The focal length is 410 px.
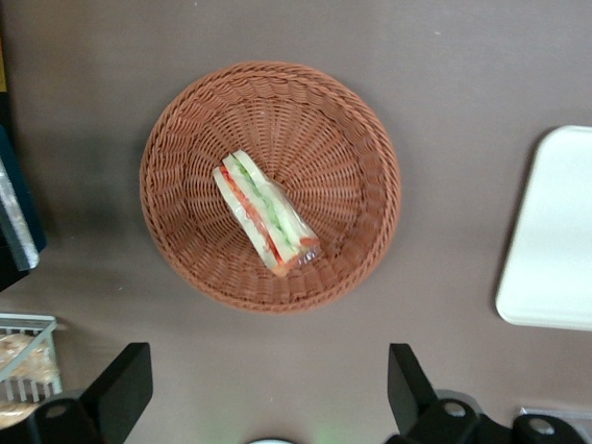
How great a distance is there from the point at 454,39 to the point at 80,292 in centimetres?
58.0

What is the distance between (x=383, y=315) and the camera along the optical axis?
1.842 ft

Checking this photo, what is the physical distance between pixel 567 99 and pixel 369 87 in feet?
0.75

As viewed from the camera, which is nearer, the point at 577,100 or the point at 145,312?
the point at 577,100

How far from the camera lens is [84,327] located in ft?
1.94

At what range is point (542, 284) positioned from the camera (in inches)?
20.81

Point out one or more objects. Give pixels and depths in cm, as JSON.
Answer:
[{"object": "sandwich", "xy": [265, 216], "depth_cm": 42.0}, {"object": "desk", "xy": [457, 57], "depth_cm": 44.5}, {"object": "basket", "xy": [270, 185], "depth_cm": 44.3}]

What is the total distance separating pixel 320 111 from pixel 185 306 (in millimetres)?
327

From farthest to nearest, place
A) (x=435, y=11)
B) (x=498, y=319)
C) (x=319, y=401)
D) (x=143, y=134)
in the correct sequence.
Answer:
(x=319, y=401) → (x=498, y=319) → (x=143, y=134) → (x=435, y=11)

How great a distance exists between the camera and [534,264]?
0.52 meters

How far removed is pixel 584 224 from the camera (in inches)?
19.63

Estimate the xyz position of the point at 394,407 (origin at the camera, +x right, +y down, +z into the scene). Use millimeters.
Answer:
(33, 63, 136)

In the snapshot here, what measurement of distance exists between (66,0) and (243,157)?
260 mm

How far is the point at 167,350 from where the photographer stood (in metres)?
0.60

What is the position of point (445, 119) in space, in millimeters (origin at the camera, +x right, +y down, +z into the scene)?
(175, -120, 469)

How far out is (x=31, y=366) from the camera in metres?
0.57

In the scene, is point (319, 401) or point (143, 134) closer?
point (143, 134)

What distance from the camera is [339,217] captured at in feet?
1.64
